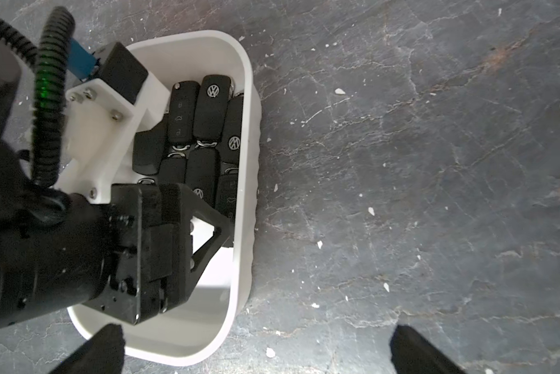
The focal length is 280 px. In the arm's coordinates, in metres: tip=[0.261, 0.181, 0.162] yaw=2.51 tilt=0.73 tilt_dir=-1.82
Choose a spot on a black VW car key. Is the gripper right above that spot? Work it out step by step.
Black VW car key: pixel (203, 157)
Where the gripper would land: (319, 280)
Gap right in the image ≈ -0.105 m
Gap up in the image ≈ 0.104 m
Image right, in the arm's axes = (cos(yaw), sin(yaw)) = (cos(2.51), sin(2.51)) = (-0.807, 0.590)
Image up, in the arm's axes = (-sin(yaw), cos(yaw)) = (-0.590, -0.807)
Move = gap right × image right + gap up × image up = -0.105 × (-0.807, 0.590) + 0.104 × (-0.590, -0.807) = (0.023, -0.146) m
Target = tip + move = (0.261, 0.181) + (0.023, -0.146) = (0.284, 0.035) m
Distance to move = √(0.023² + (-0.146)²) = 0.148 m
Lined up (within 0.02 m)? 0.148 ≥ 0.02, so no
